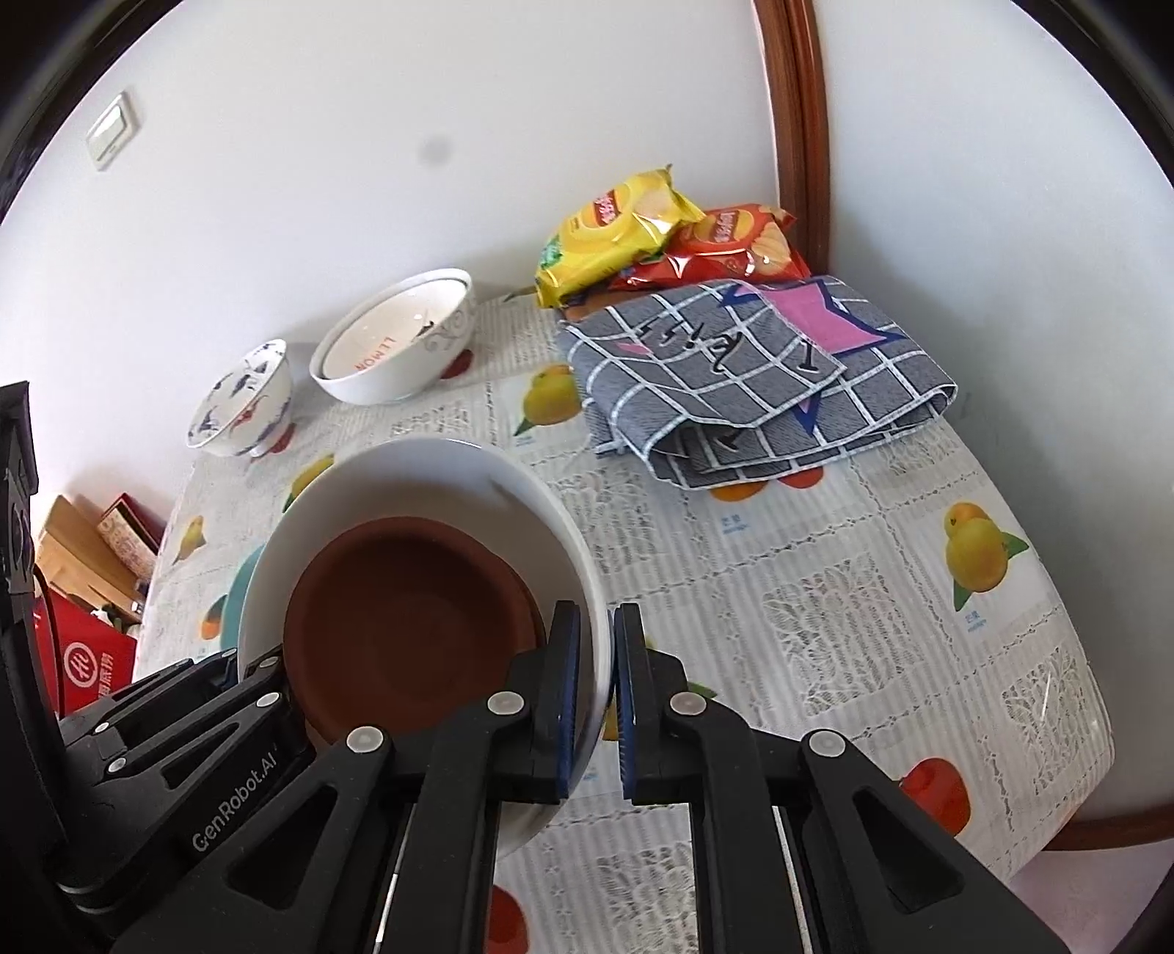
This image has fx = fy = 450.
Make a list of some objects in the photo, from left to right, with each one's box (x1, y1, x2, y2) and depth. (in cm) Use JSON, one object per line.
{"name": "white bowl", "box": [186, 339, 292, 456], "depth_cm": 37.3}
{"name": "teal bowl", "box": [220, 545, 264, 651], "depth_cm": 28.0}
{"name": "brown bowl", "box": [283, 517, 543, 743], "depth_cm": 11.6}
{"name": "white bowl", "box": [310, 269, 474, 405], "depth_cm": 47.7}
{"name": "yellow snack bag", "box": [536, 167, 704, 307], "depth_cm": 35.6}
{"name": "gray plaid folded cloth", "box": [558, 276, 957, 488], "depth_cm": 29.9}
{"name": "red snack bag", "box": [608, 203, 811, 291], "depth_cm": 35.2}

